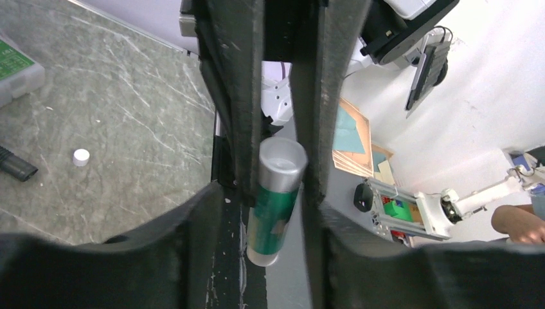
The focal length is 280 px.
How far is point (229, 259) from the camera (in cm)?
49.4
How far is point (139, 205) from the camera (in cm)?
44.8
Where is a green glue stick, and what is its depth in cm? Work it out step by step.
Position in the image: (275, 206)
Endpoints: (256, 199), (294, 205)
Apparent span = sqrt((294 - 256)**2 + (205 - 199)**2) = 38 px
Physical span ~ 1.6 cm
Distance = focal length * physical span / apparent span = 280 * 1.6 / 38 = 11.8 cm
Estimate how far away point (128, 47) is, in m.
0.580
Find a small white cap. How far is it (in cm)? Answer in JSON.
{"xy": [80, 158], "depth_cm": 40.9}
